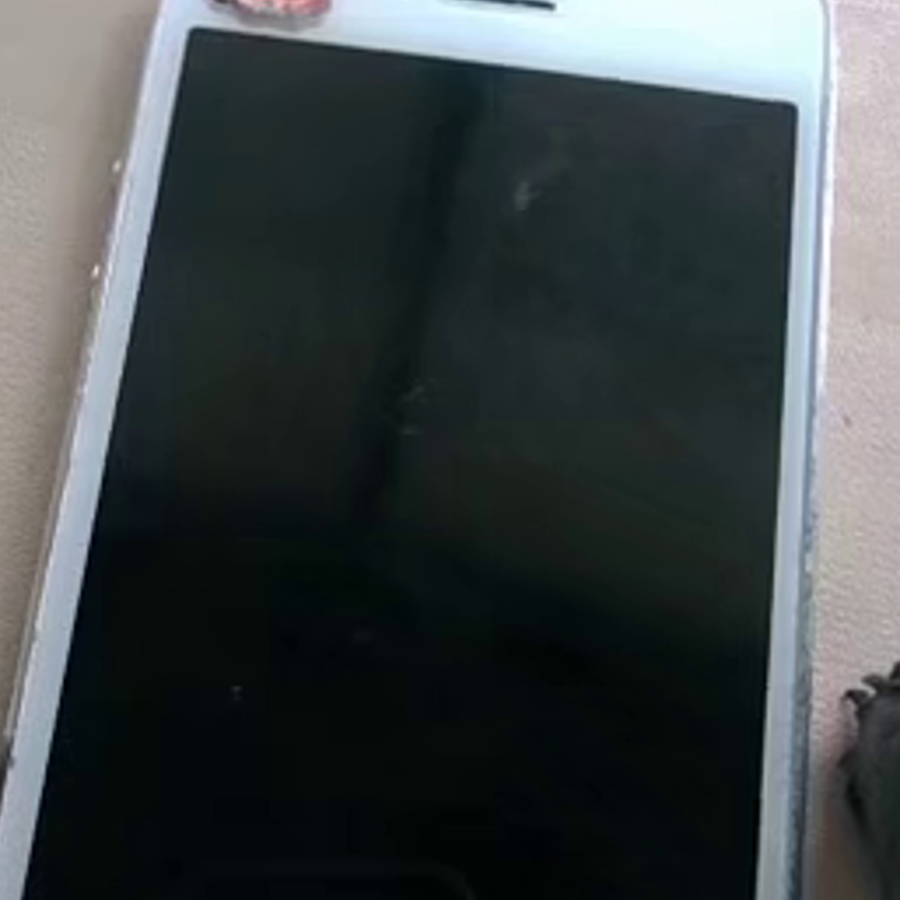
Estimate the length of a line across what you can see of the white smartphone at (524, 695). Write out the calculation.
Actual span ≈ 5.8 cm
Endpoints: (27, 648), (808, 723)
Apparent span = √((808 − 27)² + (723 − 648)²) = 785 px
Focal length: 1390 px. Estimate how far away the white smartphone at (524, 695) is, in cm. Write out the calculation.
Depth = focal length × actual span ÷ apparent span = 1390 × 5.8 ÷ 785 = 10.3 cm
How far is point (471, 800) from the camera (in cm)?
9.9
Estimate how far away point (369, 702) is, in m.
0.101
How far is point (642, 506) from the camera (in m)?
0.106
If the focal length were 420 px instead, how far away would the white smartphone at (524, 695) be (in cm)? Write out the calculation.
Depth = focal length × actual span ÷ apparent span = 420 × 5.8 ÷ 785 = 3.1 cm
